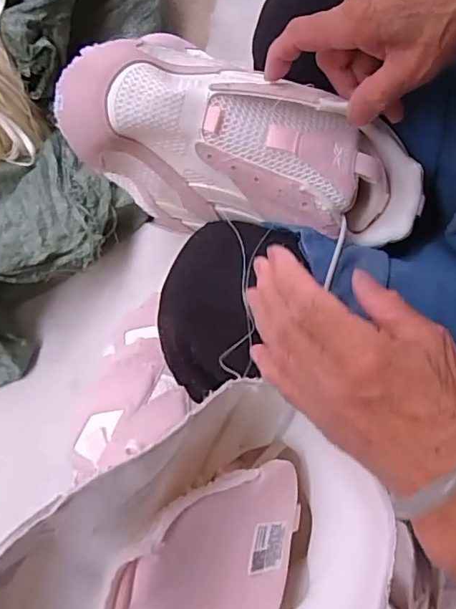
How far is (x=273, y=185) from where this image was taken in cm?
31.3

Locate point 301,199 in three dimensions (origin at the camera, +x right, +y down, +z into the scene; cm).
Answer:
(4.9, -6.9, 31.3)

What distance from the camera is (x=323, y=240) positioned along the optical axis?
32.7cm

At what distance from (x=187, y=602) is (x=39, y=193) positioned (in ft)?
1.842

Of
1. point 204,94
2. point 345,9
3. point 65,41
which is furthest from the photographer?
point 65,41

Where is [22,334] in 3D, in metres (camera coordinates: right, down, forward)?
(-0.261, 0.020, 0.805)

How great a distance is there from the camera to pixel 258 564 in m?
0.341

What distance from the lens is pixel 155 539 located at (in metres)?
0.285

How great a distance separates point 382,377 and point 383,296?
49mm

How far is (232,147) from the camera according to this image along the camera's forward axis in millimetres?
310

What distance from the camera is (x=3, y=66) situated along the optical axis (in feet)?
2.231

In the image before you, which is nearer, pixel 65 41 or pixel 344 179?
pixel 344 179

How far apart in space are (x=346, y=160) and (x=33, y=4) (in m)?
0.534

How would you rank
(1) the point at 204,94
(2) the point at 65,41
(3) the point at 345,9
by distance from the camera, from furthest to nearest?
(2) the point at 65,41 → (1) the point at 204,94 → (3) the point at 345,9

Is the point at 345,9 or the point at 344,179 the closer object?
the point at 345,9

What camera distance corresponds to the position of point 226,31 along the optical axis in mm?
780

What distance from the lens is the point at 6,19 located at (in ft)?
2.063

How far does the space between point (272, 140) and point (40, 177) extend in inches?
19.66

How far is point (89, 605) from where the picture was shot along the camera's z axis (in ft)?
0.897

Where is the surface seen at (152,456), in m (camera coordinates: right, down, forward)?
(-0.026, 0.059, 0.255)

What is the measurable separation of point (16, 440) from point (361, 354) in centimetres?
67.2

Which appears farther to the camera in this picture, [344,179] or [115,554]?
[344,179]

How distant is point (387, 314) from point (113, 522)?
0.149 meters
